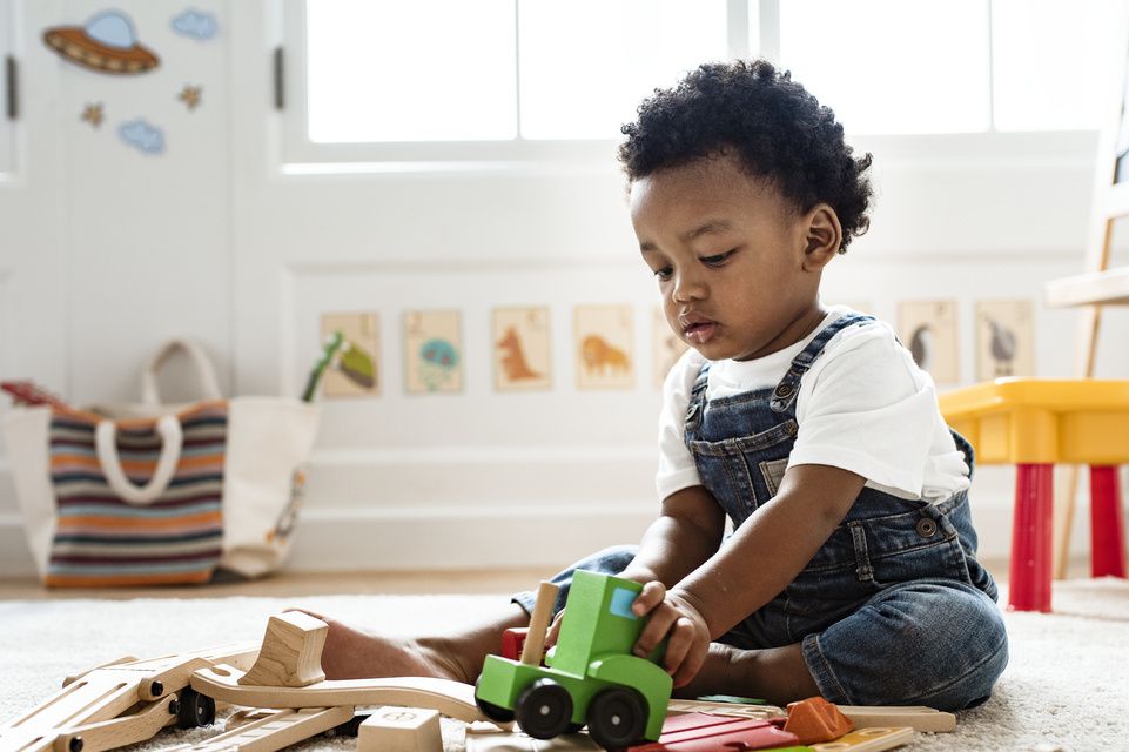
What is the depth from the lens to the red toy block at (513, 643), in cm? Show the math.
Edges: (518, 627), (510, 659)
Real size parallel to the image plane ≈ 2.2 cm
Apparent size = √((518 - 510)² + (659 - 627)²) = 33 px
Focal length ≈ 1150 px
Depth = focal length × real size / apparent size = 1150 × 2.2 / 33 = 76.7 cm
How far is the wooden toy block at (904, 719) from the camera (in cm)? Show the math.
Edges: (843, 714), (956, 722)
Real size parallel to the image plane ≈ 6.7 cm
Apparent size = √((956 - 843)² + (722 - 714)²) = 113 px
Depth = focal length × real size / apparent size = 1150 × 6.7 / 113 = 68.2 cm
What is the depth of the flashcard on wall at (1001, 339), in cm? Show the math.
Edges: (1005, 299), (1005, 377)
Real size parallel to the image plane ≈ 12.3 cm
Apparent size = 377 - 299 = 78 px
Depth = focal length × real size / apparent size = 1150 × 12.3 / 78 = 181.3 cm
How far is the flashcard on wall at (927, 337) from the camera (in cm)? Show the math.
Edges: (938, 299), (938, 385)
Real size parallel to the image plane ≈ 13.6 cm
Apparent size = 385 - 299 = 86 px
Depth = focal length × real size / apparent size = 1150 × 13.6 / 86 = 181.9 cm
